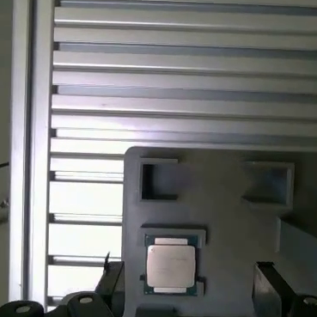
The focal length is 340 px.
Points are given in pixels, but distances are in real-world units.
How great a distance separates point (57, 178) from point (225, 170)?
0.155 m

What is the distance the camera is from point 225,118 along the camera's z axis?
313 mm

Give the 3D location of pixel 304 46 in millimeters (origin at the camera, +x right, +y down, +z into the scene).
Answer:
(134, -102, 311)

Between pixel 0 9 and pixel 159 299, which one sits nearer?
pixel 159 299

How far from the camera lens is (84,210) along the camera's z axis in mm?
317

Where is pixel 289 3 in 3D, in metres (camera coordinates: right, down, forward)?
(0.120, -0.142, 0.310)

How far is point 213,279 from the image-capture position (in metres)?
0.308

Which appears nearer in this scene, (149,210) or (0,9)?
(149,210)

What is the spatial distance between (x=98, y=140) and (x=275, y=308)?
0.765 ft

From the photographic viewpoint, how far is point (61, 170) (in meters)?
0.317

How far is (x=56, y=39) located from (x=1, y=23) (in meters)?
1.006

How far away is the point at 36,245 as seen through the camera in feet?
1.039

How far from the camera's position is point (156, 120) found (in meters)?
0.314

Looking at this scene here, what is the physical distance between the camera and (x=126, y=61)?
0.314 m

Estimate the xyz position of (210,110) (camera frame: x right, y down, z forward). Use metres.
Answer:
(0.047, -0.044, 0.313)

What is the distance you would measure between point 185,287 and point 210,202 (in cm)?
7.8

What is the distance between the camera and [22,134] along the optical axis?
31.5 centimetres

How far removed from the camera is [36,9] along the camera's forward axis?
31.6 centimetres

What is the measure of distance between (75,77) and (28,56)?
0.156 feet

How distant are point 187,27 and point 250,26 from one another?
0.191 ft

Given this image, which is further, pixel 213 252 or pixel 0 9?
pixel 0 9
